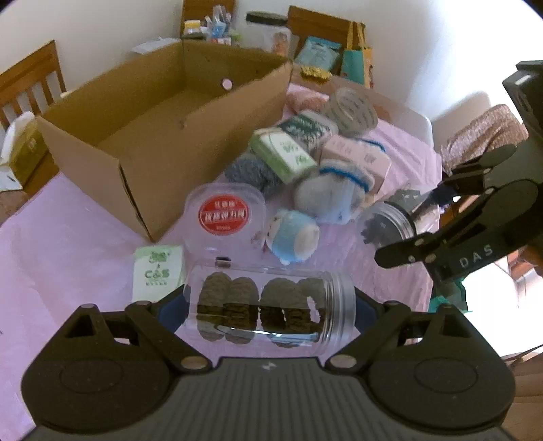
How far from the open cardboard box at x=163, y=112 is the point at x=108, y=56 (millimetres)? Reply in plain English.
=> As the crow flies, the point at x=108, y=56 to the open cardboard box at x=163, y=112 is 1123mm.
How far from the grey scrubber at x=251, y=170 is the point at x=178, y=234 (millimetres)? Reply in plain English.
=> As the crow flies, the point at x=178, y=234 to the grey scrubber at x=251, y=170 is 99mm.
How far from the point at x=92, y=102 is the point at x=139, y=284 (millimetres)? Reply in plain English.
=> As the crow flies, the point at x=139, y=284 to the point at x=92, y=102 is 274mm.
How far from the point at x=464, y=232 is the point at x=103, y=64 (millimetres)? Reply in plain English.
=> As the crow flies, the point at x=103, y=64 to the point at x=464, y=232 is 1539mm.
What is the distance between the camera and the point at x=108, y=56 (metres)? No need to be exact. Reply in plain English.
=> From the viewpoint of this photo, the point at x=108, y=56 is 0.90m away.
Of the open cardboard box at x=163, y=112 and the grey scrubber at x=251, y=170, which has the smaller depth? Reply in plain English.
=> Measured from the camera, the closer of the open cardboard box at x=163, y=112 and the grey scrubber at x=251, y=170 is the grey scrubber.
